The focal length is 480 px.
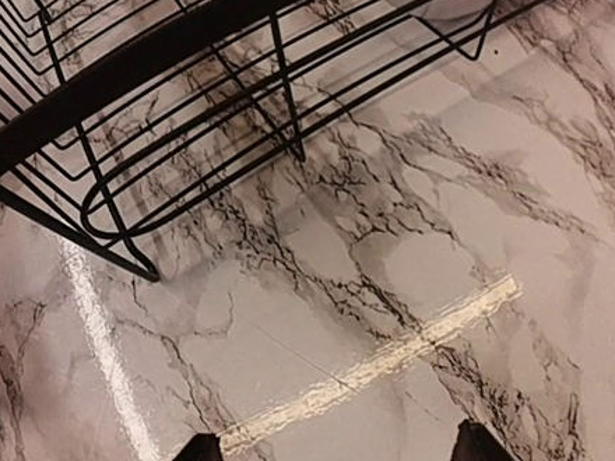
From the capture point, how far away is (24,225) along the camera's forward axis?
283 millimetres

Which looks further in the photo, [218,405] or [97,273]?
[97,273]

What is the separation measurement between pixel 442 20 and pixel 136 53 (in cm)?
24.5

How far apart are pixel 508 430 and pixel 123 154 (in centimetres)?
27.3

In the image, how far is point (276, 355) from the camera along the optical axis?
0.235m

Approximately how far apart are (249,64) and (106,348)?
0.195m

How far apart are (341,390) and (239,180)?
0.421 ft

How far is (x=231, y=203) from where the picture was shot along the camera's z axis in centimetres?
26.8

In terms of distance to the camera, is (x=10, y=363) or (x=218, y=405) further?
(x=10, y=363)

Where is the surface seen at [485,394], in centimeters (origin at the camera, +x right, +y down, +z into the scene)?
(8.6, 8.1, 21.5)

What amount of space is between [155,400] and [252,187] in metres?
0.128

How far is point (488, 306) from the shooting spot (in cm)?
23.0

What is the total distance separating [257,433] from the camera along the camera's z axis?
0.730ft

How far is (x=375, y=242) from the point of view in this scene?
24.9cm

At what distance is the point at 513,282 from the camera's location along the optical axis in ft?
0.760

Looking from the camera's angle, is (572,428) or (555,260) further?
(555,260)

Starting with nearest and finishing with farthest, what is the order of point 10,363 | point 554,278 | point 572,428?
point 572,428 → point 554,278 → point 10,363

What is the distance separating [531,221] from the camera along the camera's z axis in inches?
9.50

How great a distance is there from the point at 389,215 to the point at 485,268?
0.058m

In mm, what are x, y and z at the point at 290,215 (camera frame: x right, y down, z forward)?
(-9, -8, 260)

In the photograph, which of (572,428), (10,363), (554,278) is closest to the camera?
(572,428)

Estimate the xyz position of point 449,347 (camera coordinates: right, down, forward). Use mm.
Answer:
(69, 58, 225)

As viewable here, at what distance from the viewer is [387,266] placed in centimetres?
24.4
